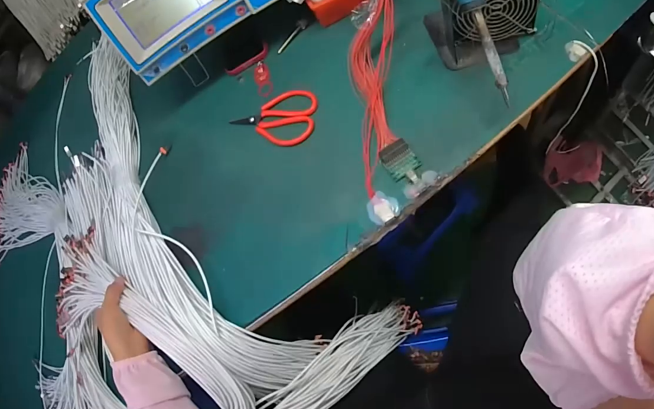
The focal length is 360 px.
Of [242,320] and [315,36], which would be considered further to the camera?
[315,36]

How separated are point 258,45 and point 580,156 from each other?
1.00 meters

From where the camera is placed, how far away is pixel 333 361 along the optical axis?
0.49m

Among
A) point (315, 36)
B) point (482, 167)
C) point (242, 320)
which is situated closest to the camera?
point (242, 320)

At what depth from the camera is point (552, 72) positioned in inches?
14.70

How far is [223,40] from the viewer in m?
0.53

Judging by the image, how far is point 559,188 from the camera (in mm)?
1039

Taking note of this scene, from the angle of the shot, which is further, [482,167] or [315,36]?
[482,167]

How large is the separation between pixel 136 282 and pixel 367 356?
344mm

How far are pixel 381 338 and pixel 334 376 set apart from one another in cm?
11.5

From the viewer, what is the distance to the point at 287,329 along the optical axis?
608mm

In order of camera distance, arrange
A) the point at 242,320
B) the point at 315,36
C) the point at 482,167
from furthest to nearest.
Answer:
the point at 482,167
the point at 315,36
the point at 242,320

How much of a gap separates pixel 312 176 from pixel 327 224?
61mm

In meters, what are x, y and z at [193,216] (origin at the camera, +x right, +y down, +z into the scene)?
(-0.185, 0.021, 0.480)

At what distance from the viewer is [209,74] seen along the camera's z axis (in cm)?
54.4

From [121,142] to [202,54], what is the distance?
199mm

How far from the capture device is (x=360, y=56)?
1.419 feet

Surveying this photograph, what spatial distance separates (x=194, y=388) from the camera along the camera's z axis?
1.278 feet

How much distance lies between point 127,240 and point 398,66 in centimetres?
44.1

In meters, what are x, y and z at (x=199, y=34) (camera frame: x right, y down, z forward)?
(-0.183, -0.218, 0.433)

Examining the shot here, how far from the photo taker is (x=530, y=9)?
349 millimetres

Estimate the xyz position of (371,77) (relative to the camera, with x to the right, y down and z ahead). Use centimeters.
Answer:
(5.3, -15.8, 43.2)
